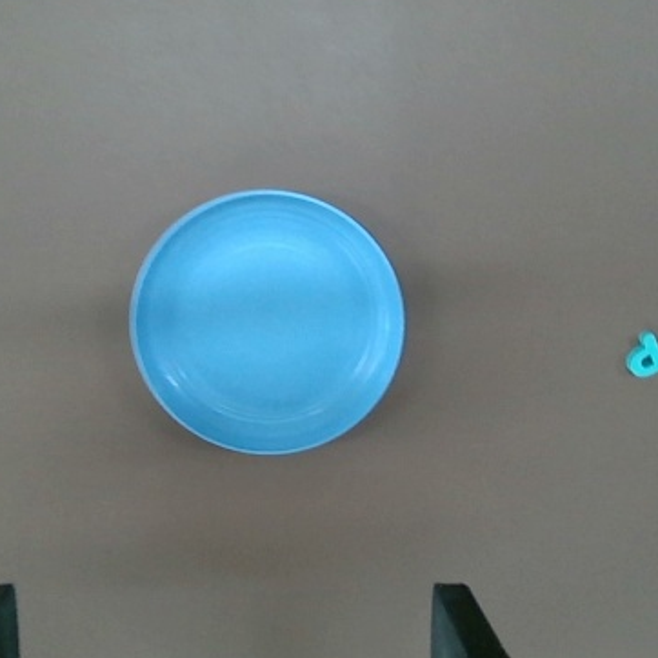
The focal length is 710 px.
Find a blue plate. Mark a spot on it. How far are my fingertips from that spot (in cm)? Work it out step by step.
Where the fingertips would meet: at (226, 599), depth ≈ 16.4 cm
Blue plate: at (268, 299), depth ≈ 52.0 cm
Ahead = object depth - fingertip depth = 52.0 - 16.4 = 35.6 cm
Right of the fingertips ≈ 0.8 cm
Down from the fingertips ≈ -8.7 cm
Distance = sqrt(ahead^2 + right^2 + down^2) = sqrt(35.6^2 + 0.8^2 + (-8.7)^2) = 36.7 cm
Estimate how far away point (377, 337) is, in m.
0.52
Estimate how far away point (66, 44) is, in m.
0.48
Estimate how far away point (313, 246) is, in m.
0.51
